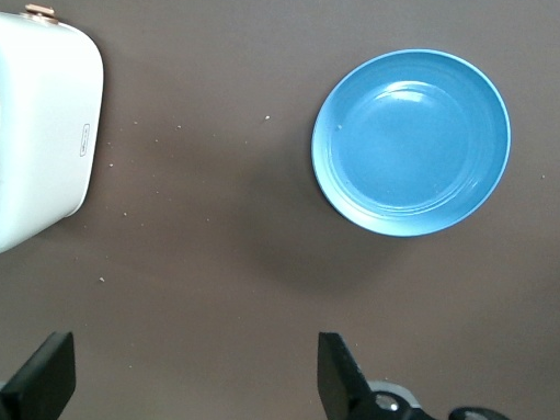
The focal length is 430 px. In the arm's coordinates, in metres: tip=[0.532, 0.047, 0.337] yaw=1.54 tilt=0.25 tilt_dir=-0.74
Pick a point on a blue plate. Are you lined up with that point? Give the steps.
Blue plate: pixel (412, 143)
Where the gripper would land: (262, 154)
Gap right in the image ≈ 0.163 m
Gap up in the image ≈ 0.016 m
Image right, in the arm's axes = (cos(yaw), sin(yaw)) = (cos(1.54), sin(1.54)) = (0.031, 1.000)
Image up, in the arm's axes = (-sin(yaw), cos(yaw)) = (-1.000, 0.031)
Move = gap right * image right + gap up * image up = 0.163 * (0.031, 1.000) + 0.016 * (-1.000, 0.031) = (-0.011, 0.163) m
New position = tip + move = (0.532, 0.047) + (-0.011, 0.163) = (0.521, 0.210) m
Length of the move = sqrt((-0.011)^2 + 0.163^2) = 0.163 m
Lined up (within 0.02 m)? 0.163 >= 0.02, so no
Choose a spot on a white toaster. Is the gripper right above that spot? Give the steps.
White toaster: pixel (24, 123)
Where the gripper would land: (262, 154)
Gap right in the image ≈ -0.193 m
Gap up in the image ≈ 0.057 m
Image right, in the arm's axes = (cos(yaw), sin(yaw)) = (cos(1.54), sin(1.54)) = (0.031, 1.000)
Image up, in the arm's axes = (-sin(yaw), cos(yaw)) = (-1.000, 0.031)
Move = gap right * image right + gap up * image up = -0.193 * (0.031, 1.000) + 0.057 * (-1.000, 0.031) = (-0.063, -0.191) m
New position = tip + move = (0.532, 0.047) + (-0.063, -0.191) = (0.469, -0.144) m
Length of the move = sqrt((-0.063)^2 + (-0.191)^2) = 0.201 m
Lined up (within 0.02 m)? 0.201 >= 0.02, so no
